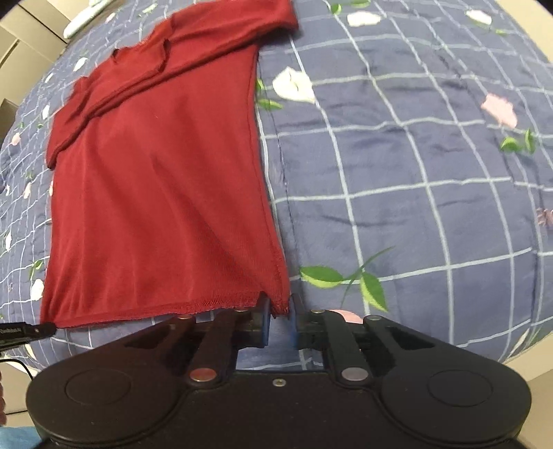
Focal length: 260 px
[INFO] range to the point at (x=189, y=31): 29.2 cm
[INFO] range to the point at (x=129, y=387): 4.6 cm
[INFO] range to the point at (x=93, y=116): 30.4 cm
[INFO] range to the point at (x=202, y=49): 27.5 cm
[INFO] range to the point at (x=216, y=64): 26.1 cm
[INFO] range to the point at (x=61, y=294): 26.2 cm
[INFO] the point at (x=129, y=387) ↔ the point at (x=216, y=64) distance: 33.6 cm
